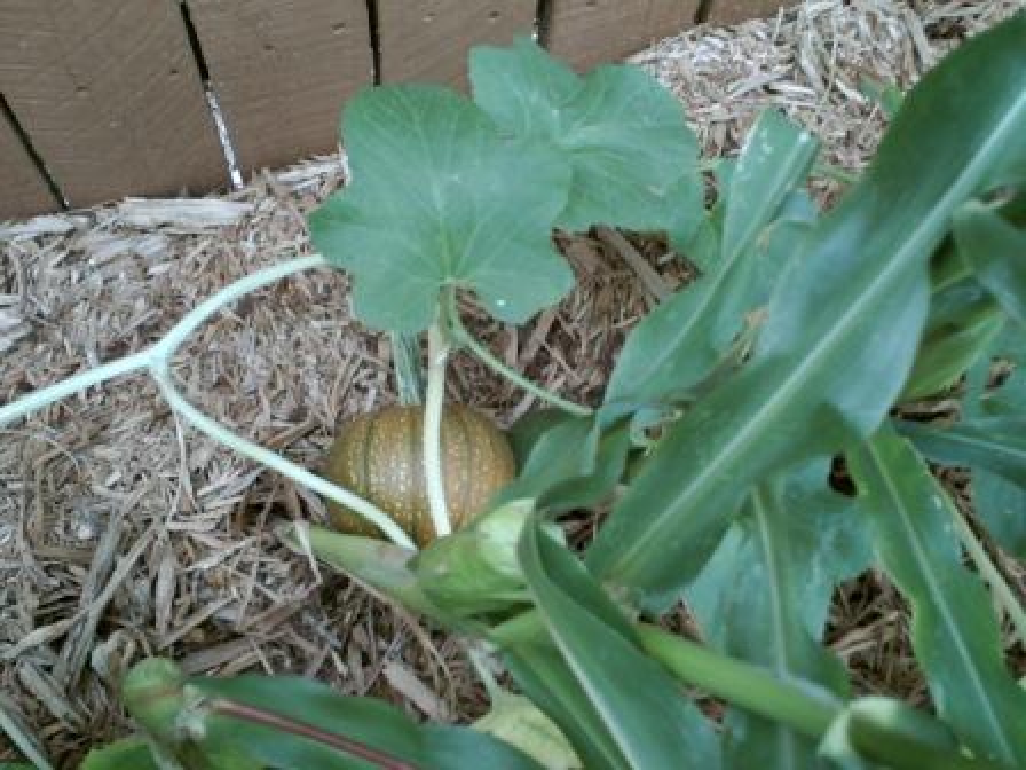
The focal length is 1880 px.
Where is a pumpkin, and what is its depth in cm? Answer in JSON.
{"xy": [401, 468], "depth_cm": 133.1}
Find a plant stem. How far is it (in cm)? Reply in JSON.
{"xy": [275, 459], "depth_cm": 129.6}
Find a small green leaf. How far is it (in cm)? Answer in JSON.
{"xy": [443, 211], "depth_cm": 128.3}
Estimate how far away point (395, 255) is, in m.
1.28
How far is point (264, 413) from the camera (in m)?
1.43
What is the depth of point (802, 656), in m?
1.03
